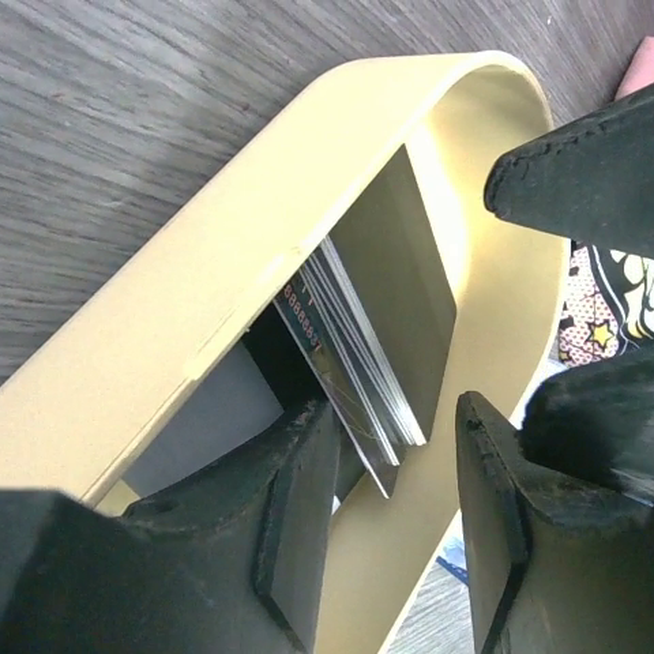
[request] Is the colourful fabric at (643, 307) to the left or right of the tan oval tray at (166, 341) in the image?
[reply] right
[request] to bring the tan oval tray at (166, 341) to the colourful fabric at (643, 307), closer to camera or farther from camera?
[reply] farther
